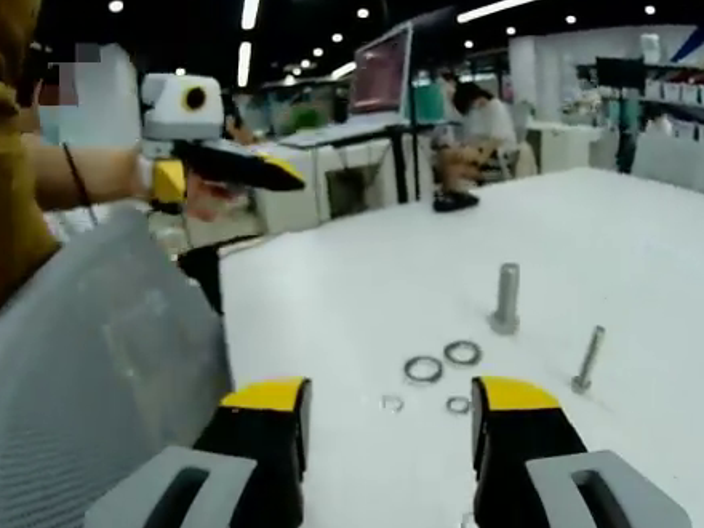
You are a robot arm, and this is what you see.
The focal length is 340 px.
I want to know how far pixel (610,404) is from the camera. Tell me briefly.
Pixel (610,404) lies at roughly 16.0 cm from the camera.
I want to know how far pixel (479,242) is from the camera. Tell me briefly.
Pixel (479,242) lies at roughly 35.2 cm from the camera.
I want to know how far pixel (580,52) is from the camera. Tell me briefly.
Pixel (580,52) lies at roughly 220.1 cm from the camera.
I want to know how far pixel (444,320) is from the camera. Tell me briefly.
Pixel (444,320) lies at roughly 26.3 cm from the camera.
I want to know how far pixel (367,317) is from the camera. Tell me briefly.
Pixel (367,317) lies at roughly 28.2 cm from the camera.
